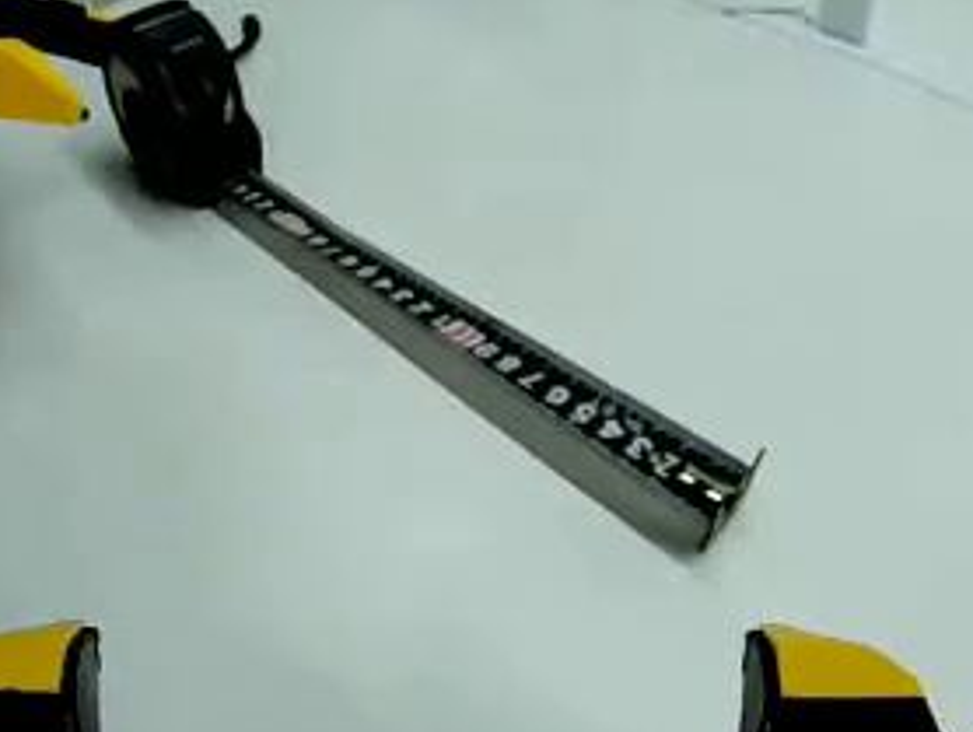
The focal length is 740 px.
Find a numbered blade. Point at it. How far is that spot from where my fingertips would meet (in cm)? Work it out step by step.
Where the fingertips would meet: pixel (446, 605), depth ≈ 12.5 cm
Numbered blade: pixel (589, 429), depth ≈ 20.4 cm
Ahead = object depth - fingertip depth = 20.4 - 12.5 = 7.9 cm
Right of the fingertips ≈ 4.3 cm
Down from the fingertips ≈ -1.6 cm
Straight-line distance = √(ahead² + right² + down²) = √(7.9² + 4.3² + (-1.6)²) = 9.1 cm
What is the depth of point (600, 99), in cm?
37.2
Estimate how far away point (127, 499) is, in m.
0.204
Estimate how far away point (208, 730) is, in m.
0.149
